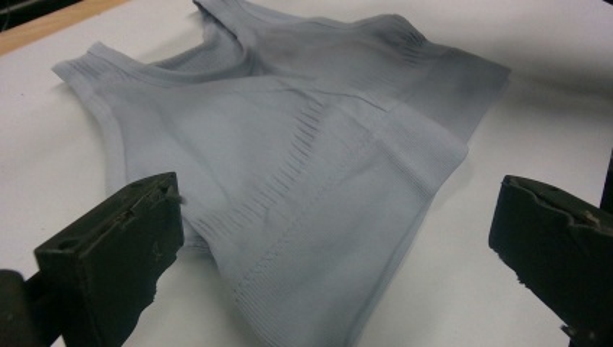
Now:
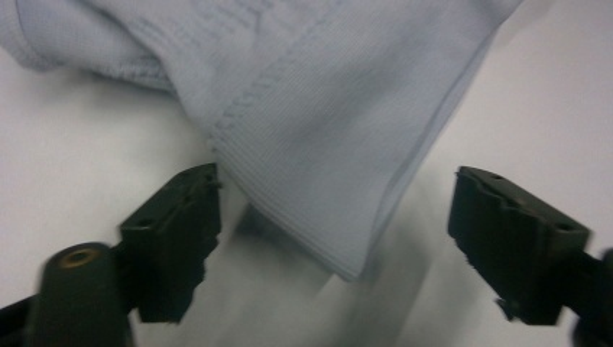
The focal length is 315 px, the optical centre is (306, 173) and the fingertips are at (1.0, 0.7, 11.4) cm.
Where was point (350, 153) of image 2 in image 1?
[324, 299]
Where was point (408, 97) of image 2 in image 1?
[366, 254]
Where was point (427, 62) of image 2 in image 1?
[379, 228]
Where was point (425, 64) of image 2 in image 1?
[378, 229]
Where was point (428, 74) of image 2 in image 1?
[381, 236]
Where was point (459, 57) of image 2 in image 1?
[403, 222]
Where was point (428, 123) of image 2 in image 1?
[382, 271]
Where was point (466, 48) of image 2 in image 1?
[408, 215]
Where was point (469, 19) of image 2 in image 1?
[408, 196]
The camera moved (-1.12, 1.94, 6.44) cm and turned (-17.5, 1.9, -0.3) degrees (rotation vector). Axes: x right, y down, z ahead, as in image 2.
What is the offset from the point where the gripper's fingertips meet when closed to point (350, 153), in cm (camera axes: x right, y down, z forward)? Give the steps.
Match in image 1: (324, 299)
Lens distortion: small
Corrected for the turn = (324, 299) rotated by (17.5, -1.9, 0.3) degrees = (312, 197)
Disparity in y = 197 - 153 = 44 px
Pixels from centre = 197 - 173 = 24 px
Depth = (focal length · move down - pixels from centre · move ahead) / disparity = (315 · 1.94 - 24 · 6.44) / 44 = (611.1 - 154.56) / 44 = 456.54 / 44 = 10.4 cm
Right of the camera = (x - centre x) · depth / focal length = (350 - 306) · 10.4 / 315 = 1.5 cm
Down from the camera = (y - centre y) · depth / focal length = (153 - 173) · 10.4 / 315 = -0.7 cm
Offset = (right, down, depth) - fingertips = (1.5, -0.7, 10.4) - (1.0, 0.7, 11.4) = (0.5, -1.4, -1.0) cm
Between the fingers? maybe
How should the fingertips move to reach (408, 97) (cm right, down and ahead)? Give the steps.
Match in image 1: (366, 254)
Lens distortion: small
Corrected for the turn = (366, 254) rotated by (17.5, -1.9, 0.3) degrees = (353, 156)
Disparity in y = 156 - 97 = 59 px
Pixels from centre = 156 - 173 = -17 px
Depth = (focal length · move down - pixels from centre · move ahead) / disparity = (315 · 1.94 - (-17) · 6.44) / 59 = (611.1 - (-109.48)) / 59 = 720.58 / 59 = 12.2 cm
Right of the camera = (x - centre x) · depth / focal length = (408 - 306) · 12.2 / 315 = 4.0 cm
Down from the camera = (y - centre y) · depth / focal length = (97 - 173) · 12.2 / 315 = -2.9 cm
Offset = (right, down, depth) - fingertips = (4.0, -2.9, 12.2) - (1.0, 0.7, 11.4) = (3.0, -3.6, 0.8) cm
Between the fingers? no
